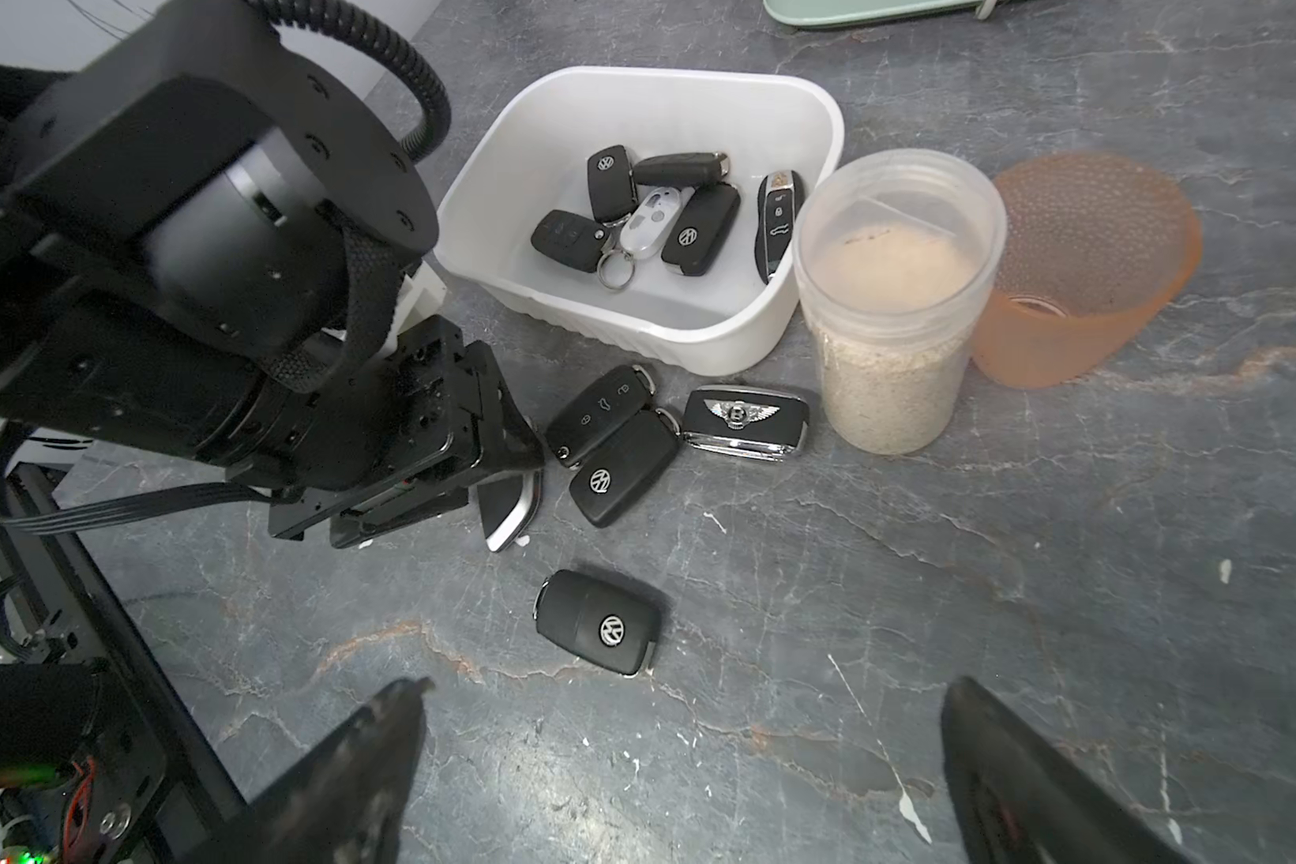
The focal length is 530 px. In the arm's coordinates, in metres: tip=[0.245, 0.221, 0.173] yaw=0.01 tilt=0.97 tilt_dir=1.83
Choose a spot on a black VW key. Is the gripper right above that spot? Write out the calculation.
Black VW key: pixel (617, 474)
Spot straight below the gripper: (811, 679)
Gap right in the picture ≈ -0.093 m
Gap up in the picture ≈ 0.092 m
Picture right, in the arm's axes = (cos(yaw), sin(yaw)) = (cos(0.01), sin(0.01)) = (1.000, 0.010)
Picture up, in the arm's axes = (-sin(yaw), cos(yaw)) = (-0.010, 1.000)
Move = gap right × picture right + gap up × picture up = -0.093 × (1.000, 0.010) + 0.092 × (-0.010, 1.000) = (-0.094, 0.091) m
New position = tip + move = (0.245, 0.221) + (-0.094, 0.091) = (0.151, 0.312) m
Distance to move = √((-0.094)² + 0.091²) = 0.131 m
Lined up (within 0.02 m)? 0.131 ≥ 0.02, so no
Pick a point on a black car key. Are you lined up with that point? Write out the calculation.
Black car key: pixel (596, 618)
Spot straight below the gripper: (811, 679)
Gap right in the picture ≈ -0.098 m
Gap up in the picture ≈ 0.024 m
Picture right, in the arm's axes = (cos(yaw), sin(yaw)) = (cos(0.01), sin(0.01)) = (1.000, 0.010)
Picture up, in the arm's axes = (-sin(yaw), cos(yaw)) = (-0.010, 1.000)
Move = gap right × picture right + gap up × picture up = -0.098 × (1.000, 0.010) + 0.024 × (-0.010, 1.000) = (-0.098, 0.023) m
New position = tip + move = (0.245, 0.221) + (-0.098, 0.023) = (0.147, 0.244) m
Distance to move = √((-0.098)² + 0.023²) = 0.101 m
Lined up (within 0.02 m)? 0.101 ≥ 0.02, so no
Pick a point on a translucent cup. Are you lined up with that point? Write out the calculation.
Translucent cup: pixel (901, 223)
Spot straight below the gripper: (811, 679)
Gap right in the picture ≈ 0.057 m
Gap up in the picture ≈ 0.125 m
Picture right, in the arm's axes = (cos(yaw), sin(yaw)) = (cos(0.01), sin(0.01)) = (1.000, 0.010)
Picture up, in the arm's axes = (-sin(yaw), cos(yaw)) = (-0.010, 1.000)
Move = gap right × picture right + gap up × picture up = 0.057 × (1.000, 0.010) + 0.125 × (-0.010, 1.000) = (0.056, 0.126) m
New position = tip + move = (0.245, 0.221) + (0.056, 0.126) = (0.301, 0.347) m
Distance to move = √(0.056² + 0.126²) = 0.138 m
Lined up (within 0.02 m)? 0.138 ≥ 0.02, so no
